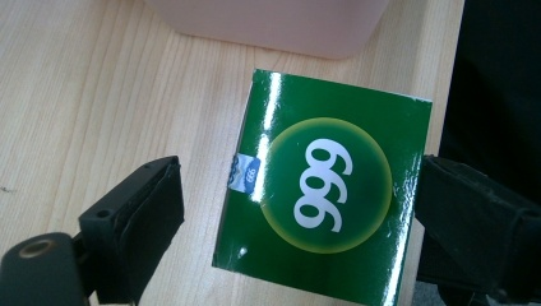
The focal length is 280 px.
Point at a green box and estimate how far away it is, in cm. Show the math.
Location: (318, 213)
Edges: (303, 288), (344, 84)
Span in the image = sqrt((344 - 303)^2 + (288 - 84)^2) = 208 px
Real span: about 8.4 cm
Depth = focal length * real span / span in the image = 280 * 8.4 / 208 = 11.3 cm
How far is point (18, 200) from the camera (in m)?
0.206
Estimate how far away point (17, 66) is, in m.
0.215
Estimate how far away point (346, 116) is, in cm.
11.4
